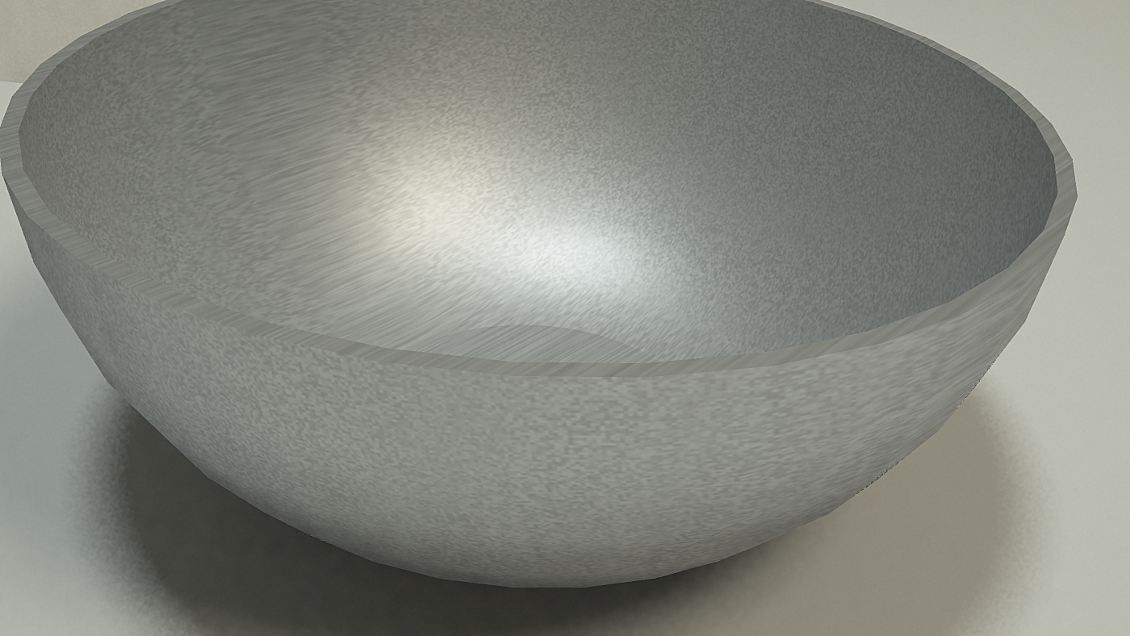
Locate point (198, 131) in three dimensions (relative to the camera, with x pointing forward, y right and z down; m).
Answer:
(0.264, -0.079, -0.040)

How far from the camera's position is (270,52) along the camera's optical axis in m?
0.278

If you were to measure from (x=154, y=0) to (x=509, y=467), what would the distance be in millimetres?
294

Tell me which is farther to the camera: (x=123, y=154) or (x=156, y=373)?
(x=123, y=154)

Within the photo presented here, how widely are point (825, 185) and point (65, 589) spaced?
0.582 ft

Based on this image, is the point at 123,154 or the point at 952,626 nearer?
the point at 952,626

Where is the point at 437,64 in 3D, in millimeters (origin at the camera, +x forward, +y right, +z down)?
(300, -31, -62)

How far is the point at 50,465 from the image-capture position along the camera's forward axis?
243 mm

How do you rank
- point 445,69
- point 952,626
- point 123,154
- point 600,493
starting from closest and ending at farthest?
point 600,493 → point 952,626 → point 123,154 → point 445,69

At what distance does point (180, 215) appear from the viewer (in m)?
0.255

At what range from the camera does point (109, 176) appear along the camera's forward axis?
236mm

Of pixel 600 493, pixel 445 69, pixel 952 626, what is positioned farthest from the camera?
pixel 445 69

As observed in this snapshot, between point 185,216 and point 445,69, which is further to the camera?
point 445,69

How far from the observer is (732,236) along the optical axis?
11.47 inches

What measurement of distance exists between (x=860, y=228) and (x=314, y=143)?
12.6 cm

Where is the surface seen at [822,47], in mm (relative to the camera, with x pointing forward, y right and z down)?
(279, 58, -61)

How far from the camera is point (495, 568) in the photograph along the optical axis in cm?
17.7

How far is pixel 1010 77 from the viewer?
0.468 metres

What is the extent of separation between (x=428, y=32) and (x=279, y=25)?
0.123ft

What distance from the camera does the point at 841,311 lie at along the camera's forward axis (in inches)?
10.36

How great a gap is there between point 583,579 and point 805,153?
0.136m

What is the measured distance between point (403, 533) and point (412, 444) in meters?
0.022

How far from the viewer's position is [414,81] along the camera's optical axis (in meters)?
0.299
